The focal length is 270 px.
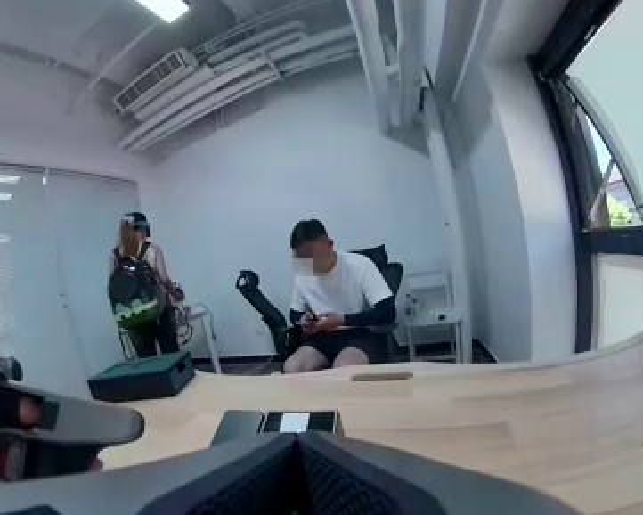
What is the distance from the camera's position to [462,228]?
1720 millimetres

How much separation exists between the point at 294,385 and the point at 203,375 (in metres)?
0.290

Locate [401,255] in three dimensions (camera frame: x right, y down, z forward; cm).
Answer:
(67.4, -2.4, 225.9)

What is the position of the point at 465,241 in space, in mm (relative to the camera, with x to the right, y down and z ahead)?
(1043, -138, 1874)

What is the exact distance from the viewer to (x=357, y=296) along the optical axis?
1.314 metres

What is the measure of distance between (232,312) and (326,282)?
168.4 centimetres

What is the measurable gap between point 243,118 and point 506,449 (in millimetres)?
3080

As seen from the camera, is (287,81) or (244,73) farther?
(287,81)

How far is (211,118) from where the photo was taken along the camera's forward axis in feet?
8.965

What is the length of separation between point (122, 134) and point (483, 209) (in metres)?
3.666

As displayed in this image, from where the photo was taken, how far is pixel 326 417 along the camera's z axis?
198 millimetres

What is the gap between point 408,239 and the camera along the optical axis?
2.243 m

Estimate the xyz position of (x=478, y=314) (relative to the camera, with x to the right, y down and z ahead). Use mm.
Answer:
(1229, 408, 1935)

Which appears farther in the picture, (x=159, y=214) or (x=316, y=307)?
(x=159, y=214)

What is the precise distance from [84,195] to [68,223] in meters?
0.360

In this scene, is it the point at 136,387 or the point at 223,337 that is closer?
the point at 136,387

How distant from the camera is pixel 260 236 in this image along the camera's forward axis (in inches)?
101.61

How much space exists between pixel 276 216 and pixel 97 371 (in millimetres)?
2304

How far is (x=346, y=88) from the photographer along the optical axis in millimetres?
2360

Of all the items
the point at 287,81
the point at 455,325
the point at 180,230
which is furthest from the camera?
the point at 180,230

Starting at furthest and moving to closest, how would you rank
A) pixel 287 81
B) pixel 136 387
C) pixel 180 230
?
pixel 180 230 > pixel 287 81 > pixel 136 387

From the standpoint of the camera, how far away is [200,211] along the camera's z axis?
9.060 feet

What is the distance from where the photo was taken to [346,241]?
2377mm
